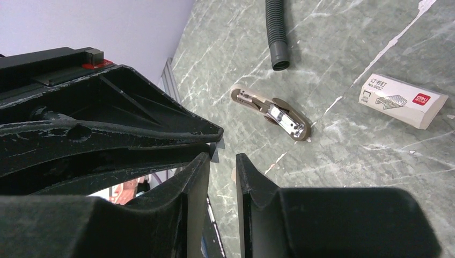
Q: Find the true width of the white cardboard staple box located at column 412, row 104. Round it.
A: Something like 3 centimetres.
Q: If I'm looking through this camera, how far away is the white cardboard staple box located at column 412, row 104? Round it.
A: The depth is 18 centimetres.
